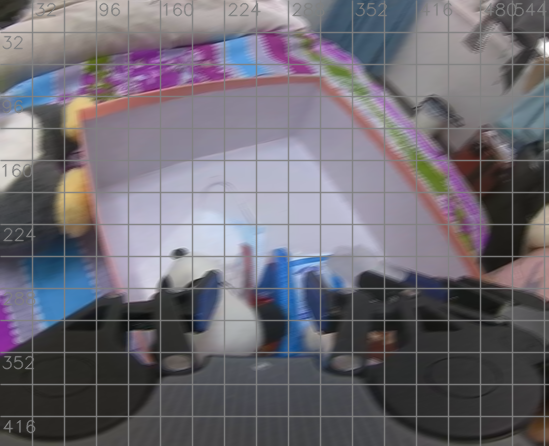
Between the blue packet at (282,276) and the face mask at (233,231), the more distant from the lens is the face mask.
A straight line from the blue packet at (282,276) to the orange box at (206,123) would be one hundred ninety-six millimetres long.
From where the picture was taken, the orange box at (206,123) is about three hundred fourteen millimetres away.
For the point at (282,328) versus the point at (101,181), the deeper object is the point at (101,181).
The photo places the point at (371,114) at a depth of five hundred fifty-seven millimetres.
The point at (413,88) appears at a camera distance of one thousand eight hundred thirty-eight millimetres.
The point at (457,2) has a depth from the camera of one thousand one hundred sixty-seven millimetres.
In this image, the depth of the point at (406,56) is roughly one thousand seven hundred thirty-one millimetres.
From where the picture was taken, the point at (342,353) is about sixty-six millimetres away.
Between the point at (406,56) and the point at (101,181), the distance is two thousand two hundred thirty-two millimetres.
